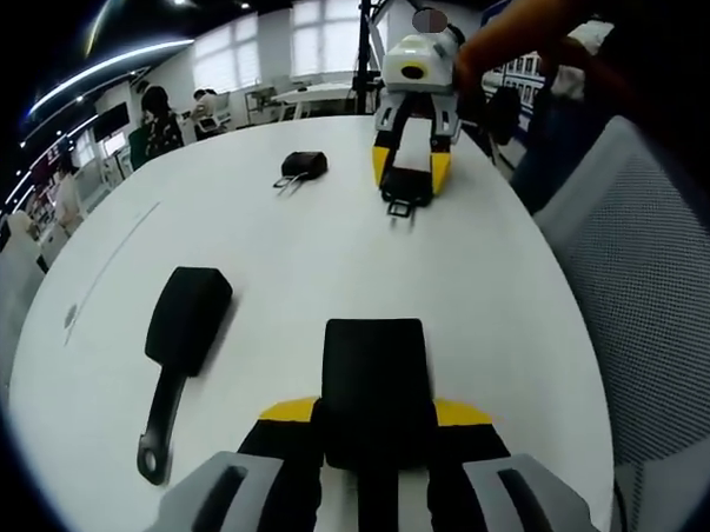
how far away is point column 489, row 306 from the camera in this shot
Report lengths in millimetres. 155 millimetres
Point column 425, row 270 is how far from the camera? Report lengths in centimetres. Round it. 18 centimetres
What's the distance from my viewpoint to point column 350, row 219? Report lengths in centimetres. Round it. 23 centimetres
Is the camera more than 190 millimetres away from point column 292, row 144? yes
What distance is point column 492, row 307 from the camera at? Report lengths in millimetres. 154 millimetres
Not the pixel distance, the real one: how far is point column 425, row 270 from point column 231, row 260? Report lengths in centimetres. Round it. 17 centimetres
